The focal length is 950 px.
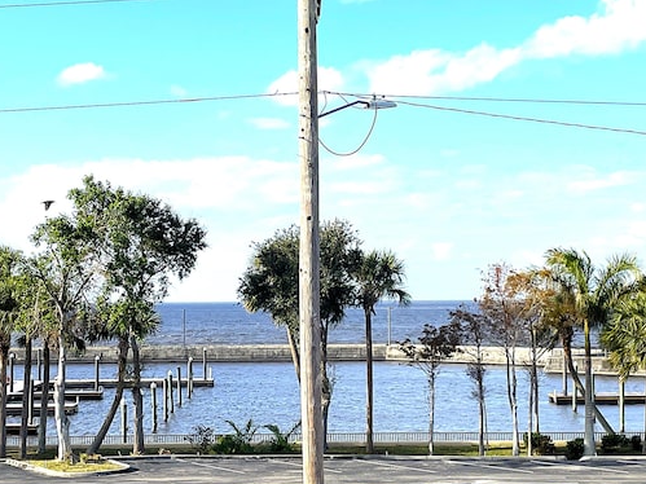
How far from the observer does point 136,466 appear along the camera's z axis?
114ft

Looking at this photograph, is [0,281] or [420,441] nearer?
[0,281]

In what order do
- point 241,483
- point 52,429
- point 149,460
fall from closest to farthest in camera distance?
point 241,483, point 149,460, point 52,429

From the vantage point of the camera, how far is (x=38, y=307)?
1450 inches

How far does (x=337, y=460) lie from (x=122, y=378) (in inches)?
453

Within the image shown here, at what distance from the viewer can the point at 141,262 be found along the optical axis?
3867 centimetres

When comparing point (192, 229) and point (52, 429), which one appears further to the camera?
point (52, 429)

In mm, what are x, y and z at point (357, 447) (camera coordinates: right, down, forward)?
(1827, 10724, 49363)

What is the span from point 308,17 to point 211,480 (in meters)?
21.1

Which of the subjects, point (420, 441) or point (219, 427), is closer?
point (420, 441)

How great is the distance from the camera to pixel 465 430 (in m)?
70.0

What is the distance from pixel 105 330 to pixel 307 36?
1122 inches

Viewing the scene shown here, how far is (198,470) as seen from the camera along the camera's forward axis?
1321 inches

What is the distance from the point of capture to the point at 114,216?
37781 millimetres

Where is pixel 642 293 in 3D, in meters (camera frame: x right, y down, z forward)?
(14.06, 2.26, 42.10)

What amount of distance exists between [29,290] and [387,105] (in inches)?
1006

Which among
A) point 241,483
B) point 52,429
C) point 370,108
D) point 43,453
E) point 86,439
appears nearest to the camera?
point 370,108

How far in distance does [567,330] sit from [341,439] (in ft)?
63.2

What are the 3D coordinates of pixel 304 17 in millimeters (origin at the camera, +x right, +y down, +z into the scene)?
(-249, -3059, 13009)

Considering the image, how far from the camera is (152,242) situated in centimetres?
4122

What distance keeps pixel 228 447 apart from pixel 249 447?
928 mm

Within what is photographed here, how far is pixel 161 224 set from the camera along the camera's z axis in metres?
42.5

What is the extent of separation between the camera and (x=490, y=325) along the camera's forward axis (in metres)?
49.0
